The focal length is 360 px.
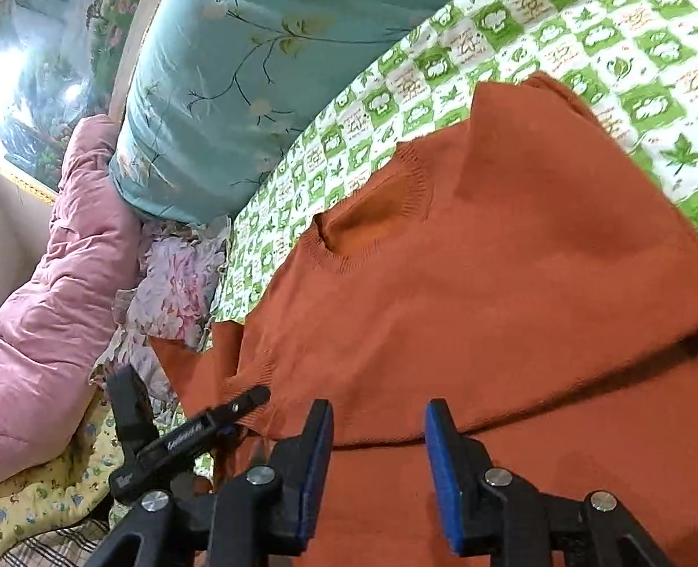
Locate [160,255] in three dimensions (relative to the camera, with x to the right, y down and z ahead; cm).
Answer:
(-42.3, -7.0, 72.1)

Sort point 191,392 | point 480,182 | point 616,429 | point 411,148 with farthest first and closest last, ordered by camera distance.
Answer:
point 191,392, point 411,148, point 480,182, point 616,429

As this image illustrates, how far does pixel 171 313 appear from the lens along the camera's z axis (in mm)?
656

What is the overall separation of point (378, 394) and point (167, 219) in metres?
0.701

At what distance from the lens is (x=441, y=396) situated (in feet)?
0.610

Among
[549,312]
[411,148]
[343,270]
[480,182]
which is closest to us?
[549,312]

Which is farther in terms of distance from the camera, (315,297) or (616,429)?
(315,297)

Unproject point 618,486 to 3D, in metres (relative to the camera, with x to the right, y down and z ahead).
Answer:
(0.096, 0.071, 0.084)

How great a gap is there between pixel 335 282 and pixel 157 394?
0.546 metres

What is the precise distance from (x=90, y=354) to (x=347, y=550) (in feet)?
2.359

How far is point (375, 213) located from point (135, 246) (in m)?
0.655

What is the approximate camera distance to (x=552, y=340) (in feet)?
0.471

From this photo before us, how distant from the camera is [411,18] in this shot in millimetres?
318

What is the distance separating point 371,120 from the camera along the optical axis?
38.5 cm

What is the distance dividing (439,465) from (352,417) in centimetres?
16.0

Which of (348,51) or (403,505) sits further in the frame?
(348,51)

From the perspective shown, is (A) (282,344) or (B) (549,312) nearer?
(B) (549,312)

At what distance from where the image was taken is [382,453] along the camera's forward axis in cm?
19.9

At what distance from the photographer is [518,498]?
2.46 inches

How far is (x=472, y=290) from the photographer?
20.5 cm

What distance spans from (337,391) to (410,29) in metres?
0.389

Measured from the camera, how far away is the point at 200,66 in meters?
0.404

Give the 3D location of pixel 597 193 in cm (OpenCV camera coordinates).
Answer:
(11.9, -4.7, 13.9)
